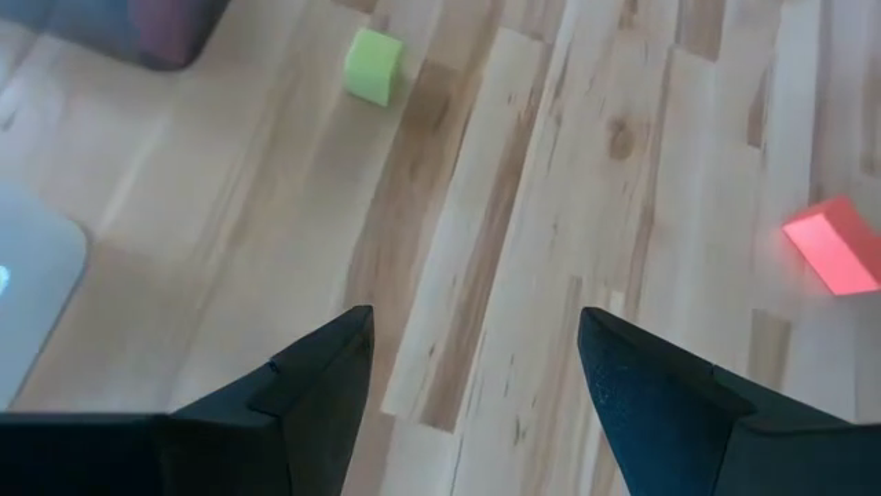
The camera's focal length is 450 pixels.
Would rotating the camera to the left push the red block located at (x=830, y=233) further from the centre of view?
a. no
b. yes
b.
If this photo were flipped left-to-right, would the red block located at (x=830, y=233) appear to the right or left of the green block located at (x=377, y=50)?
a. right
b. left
b.
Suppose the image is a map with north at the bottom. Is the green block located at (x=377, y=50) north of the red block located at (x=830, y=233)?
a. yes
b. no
b.
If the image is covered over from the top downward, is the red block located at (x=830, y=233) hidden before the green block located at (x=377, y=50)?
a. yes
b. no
b.
